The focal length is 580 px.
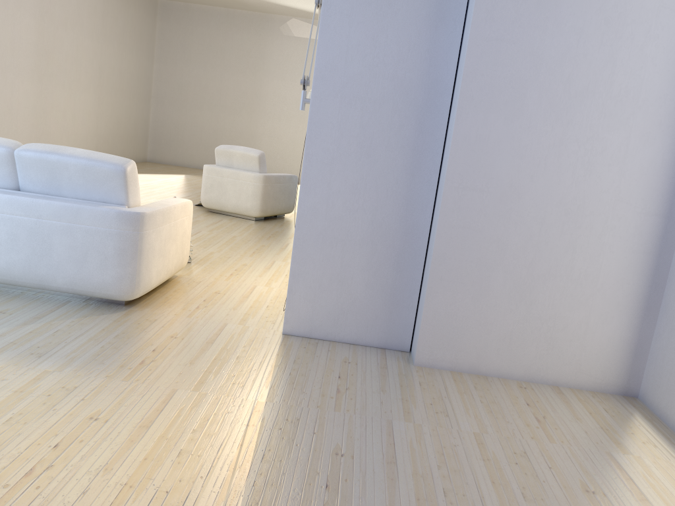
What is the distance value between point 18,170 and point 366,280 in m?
2.04

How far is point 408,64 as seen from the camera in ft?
9.73

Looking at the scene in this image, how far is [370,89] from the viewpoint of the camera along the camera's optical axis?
2.99 m

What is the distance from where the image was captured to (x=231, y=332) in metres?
3.18

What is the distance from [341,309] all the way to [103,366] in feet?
4.11

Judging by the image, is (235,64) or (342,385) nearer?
(342,385)

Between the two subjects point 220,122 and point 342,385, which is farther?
point 220,122

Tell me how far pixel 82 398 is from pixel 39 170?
1.58 meters

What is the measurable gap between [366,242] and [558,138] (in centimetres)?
109

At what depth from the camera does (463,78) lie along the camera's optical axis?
2781 millimetres

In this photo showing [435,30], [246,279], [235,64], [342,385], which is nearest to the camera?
[342,385]

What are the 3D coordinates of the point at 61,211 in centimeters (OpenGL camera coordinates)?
(-150, 22, -319)

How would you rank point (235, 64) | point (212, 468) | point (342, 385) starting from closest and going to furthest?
point (212, 468) < point (342, 385) < point (235, 64)

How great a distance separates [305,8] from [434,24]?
9.77 meters

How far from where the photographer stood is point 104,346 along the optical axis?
2.77m

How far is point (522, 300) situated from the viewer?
2965mm

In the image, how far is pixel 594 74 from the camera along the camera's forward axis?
2748mm

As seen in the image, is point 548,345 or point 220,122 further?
point 220,122

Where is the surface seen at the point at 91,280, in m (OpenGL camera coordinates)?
(-1.37, -0.15, -3.25)

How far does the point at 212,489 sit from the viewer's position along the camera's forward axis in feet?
5.90

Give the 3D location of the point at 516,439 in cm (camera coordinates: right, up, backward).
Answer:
(73, -77, -239)

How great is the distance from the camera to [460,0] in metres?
2.90

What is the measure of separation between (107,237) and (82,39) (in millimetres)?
8114
